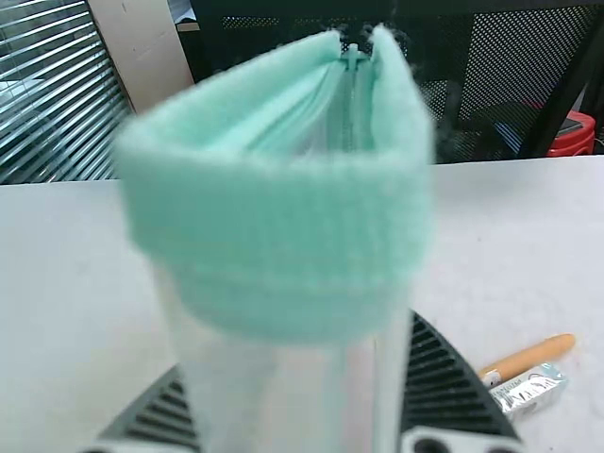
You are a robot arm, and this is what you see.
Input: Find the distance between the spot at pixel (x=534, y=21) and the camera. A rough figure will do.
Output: about 57cm
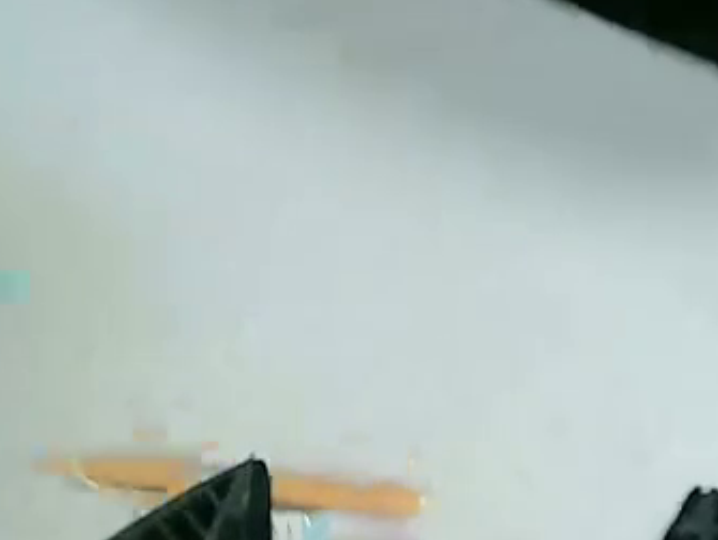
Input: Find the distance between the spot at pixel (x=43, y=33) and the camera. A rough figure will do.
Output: about 44cm
